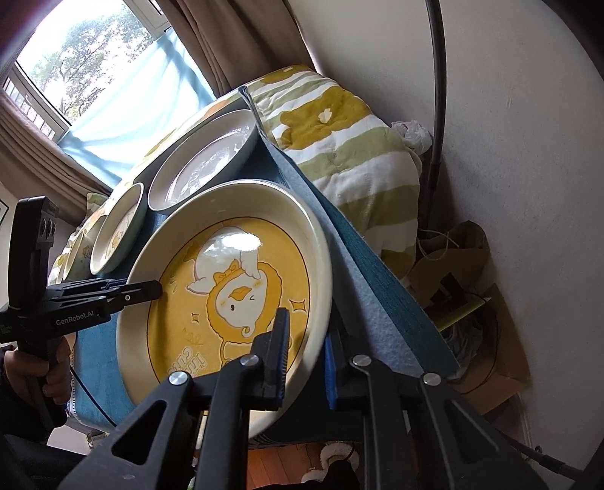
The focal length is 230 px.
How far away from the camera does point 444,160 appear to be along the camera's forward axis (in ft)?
1.68

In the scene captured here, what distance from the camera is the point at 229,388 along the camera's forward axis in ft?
0.21

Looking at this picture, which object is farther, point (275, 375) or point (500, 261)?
point (500, 261)

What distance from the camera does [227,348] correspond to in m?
0.14

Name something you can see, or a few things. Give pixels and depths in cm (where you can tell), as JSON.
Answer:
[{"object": "plain white plate", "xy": [204, 166], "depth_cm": 28.7}, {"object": "blue tablecloth", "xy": [94, 362]}, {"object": "cream duck plate", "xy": [117, 230], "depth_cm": 33.5}, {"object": "paper bag", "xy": [464, 256], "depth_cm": 50.7}]

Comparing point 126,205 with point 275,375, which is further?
point 126,205

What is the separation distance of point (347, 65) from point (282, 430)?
1.03 metres

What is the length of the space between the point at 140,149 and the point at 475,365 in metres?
2.16

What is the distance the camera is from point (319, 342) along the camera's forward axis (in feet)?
0.33

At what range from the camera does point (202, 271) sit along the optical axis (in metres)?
0.18

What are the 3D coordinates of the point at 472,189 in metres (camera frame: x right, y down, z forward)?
(0.427, -0.174, 0.454)

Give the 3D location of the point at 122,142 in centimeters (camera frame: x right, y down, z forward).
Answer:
(-124.2, -79.4, 108.0)

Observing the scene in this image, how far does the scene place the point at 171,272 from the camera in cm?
20.0

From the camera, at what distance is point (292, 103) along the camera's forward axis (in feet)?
2.09

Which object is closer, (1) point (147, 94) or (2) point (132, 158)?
(1) point (147, 94)

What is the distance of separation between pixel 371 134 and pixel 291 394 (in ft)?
1.60

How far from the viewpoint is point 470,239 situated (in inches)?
19.98

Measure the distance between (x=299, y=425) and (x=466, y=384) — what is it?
2.645 feet
